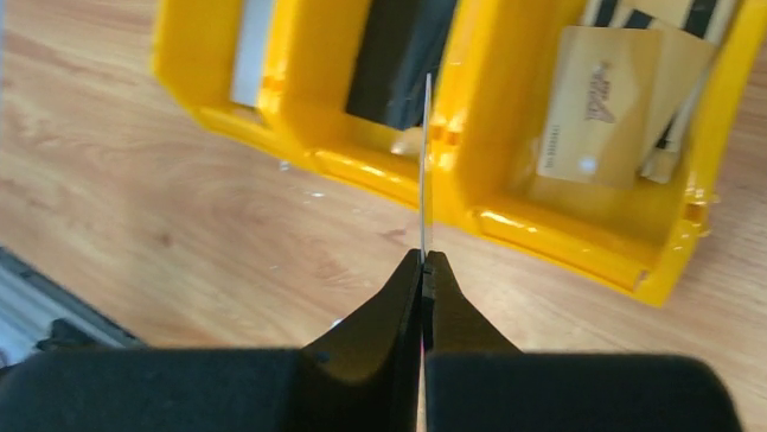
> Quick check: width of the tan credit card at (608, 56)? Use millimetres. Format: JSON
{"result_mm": 53}
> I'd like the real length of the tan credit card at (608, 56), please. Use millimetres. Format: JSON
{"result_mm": 84}
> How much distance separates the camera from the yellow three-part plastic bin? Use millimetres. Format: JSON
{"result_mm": 280}
